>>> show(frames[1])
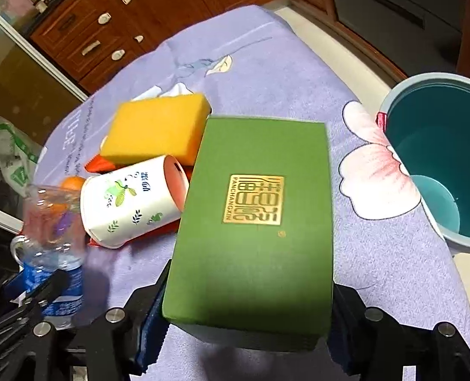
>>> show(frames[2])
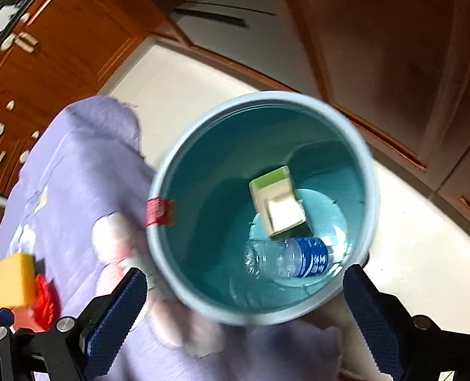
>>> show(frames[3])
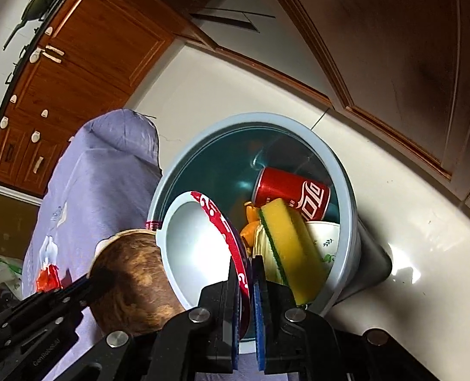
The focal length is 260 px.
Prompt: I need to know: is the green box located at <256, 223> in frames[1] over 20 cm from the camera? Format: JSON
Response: {"result": false}

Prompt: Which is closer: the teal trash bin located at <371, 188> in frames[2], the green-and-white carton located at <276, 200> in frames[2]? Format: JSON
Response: {"result": "teal trash bin"}

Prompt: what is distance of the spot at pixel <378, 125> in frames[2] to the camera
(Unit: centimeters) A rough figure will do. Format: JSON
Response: {"result_cm": 46}

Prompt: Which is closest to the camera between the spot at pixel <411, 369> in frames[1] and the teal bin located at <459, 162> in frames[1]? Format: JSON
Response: {"result": "spot at pixel <411, 369> in frames[1]"}

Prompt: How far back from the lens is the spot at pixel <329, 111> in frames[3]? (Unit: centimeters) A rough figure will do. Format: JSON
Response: {"result_cm": 69}

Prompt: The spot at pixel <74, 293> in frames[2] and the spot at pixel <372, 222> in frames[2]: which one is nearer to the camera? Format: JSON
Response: {"result": "spot at pixel <372, 222> in frames[2]"}

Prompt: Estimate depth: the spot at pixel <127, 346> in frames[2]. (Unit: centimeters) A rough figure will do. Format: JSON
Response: {"result_cm": 18}

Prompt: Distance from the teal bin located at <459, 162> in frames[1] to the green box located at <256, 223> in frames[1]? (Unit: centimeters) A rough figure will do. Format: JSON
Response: {"result_cm": 45}

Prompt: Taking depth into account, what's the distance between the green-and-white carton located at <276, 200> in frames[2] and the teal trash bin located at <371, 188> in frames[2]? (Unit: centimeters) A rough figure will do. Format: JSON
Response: {"result_cm": 20}

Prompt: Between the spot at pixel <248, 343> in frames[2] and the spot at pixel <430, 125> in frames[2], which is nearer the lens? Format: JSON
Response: {"result": "spot at pixel <248, 343> in frames[2]"}

